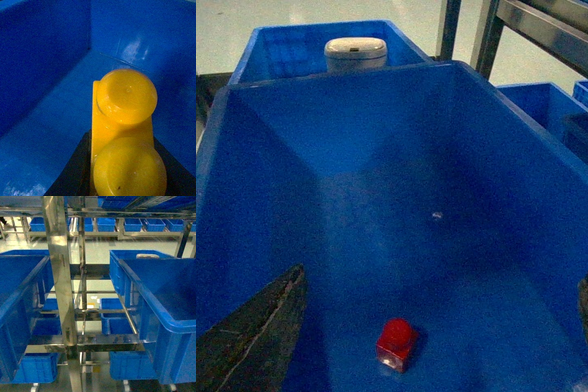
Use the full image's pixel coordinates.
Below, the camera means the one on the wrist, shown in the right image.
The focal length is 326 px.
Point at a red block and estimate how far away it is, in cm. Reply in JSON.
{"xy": [396, 345], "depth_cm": 29.9}
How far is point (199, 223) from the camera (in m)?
0.246
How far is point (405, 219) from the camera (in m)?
0.490
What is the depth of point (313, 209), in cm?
50.0
